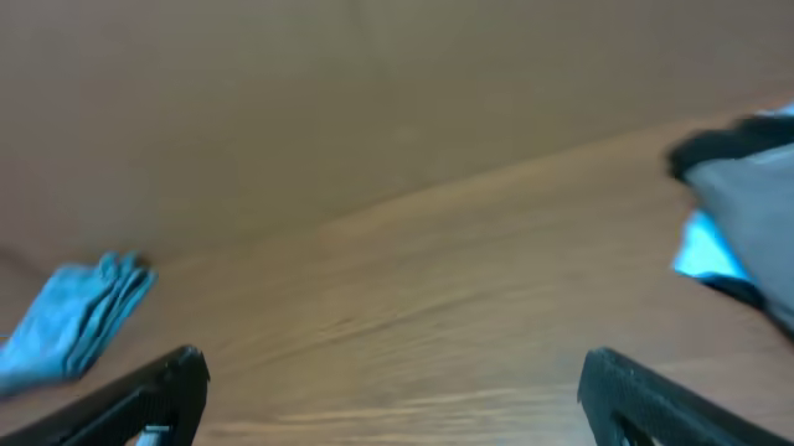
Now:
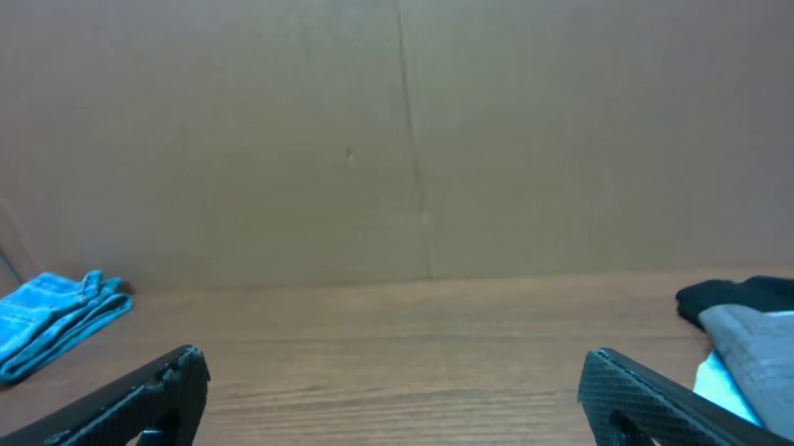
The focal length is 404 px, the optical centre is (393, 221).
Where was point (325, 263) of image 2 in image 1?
[321, 195]
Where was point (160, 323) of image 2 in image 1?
[187, 289]
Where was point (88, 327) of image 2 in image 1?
[125, 307]
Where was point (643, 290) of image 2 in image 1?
[632, 154]
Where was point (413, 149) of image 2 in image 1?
[378, 61]
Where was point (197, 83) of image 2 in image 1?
[127, 44]
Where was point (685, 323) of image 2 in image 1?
[674, 182]
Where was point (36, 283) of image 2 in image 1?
[58, 279]
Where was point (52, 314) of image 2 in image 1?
[87, 304]
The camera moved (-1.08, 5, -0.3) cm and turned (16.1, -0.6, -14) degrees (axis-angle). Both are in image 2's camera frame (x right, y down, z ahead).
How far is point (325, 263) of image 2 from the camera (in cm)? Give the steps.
Match in image 1: (321, 195)
Lens distortion: small
Corrected for the turn = (321, 195) rotated by (-16.1, 0.6, 14) degrees = (319, 292)
Shift in y = 292 - 263 = 29 px
Pixels from centre = 292 - 221 = 71 px
Depth = (focal length * move down - pixels from centre * move ahead) / shift = (404 * 5 - 71 * (-0.3)) / 29 = (2020 - (-21.3)) / 29 = 2041.3 / 29 = 70.4 cm
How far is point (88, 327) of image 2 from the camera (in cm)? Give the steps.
Match in image 1: (125, 307)
Lens distortion: small
Corrected for the turn = (125, 307) rotated by (-16.1, 0.6, 14) degrees = (82, 358)
Shift in y = 358 - 327 = 31 px
Pixels from centre = 358 - 221 = 137 px
Depth = (focal length * move down - pixels from centre * move ahead) / shift = (404 * 5 - 137 * (-0.3)) / 31 = (2020 - (-41.1)) / 31 = 2061.1 / 31 = 66.5 cm
